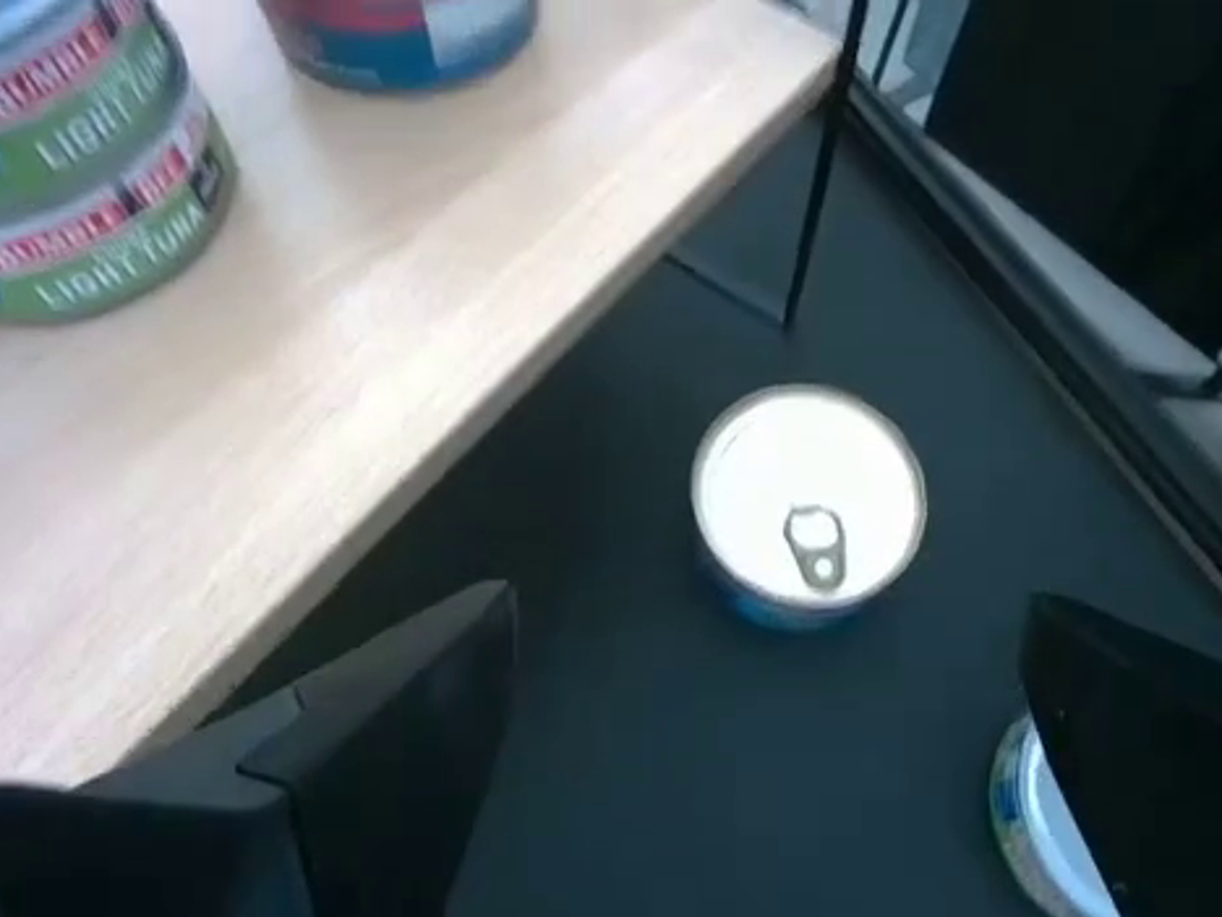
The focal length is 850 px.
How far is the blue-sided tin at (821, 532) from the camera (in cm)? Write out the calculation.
Physical size ≈ 8.7 cm
Edges: (752, 394), (859, 607)
Size in pixels = sqrt((859 - 752)^2 + (607 - 394)^2) = 238 px
Depth = focal length * physical size / size in pixels = 850 * 8.7 / 238 = 31.1 cm
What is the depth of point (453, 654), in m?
0.083
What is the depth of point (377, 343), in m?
0.200
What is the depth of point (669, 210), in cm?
22.5
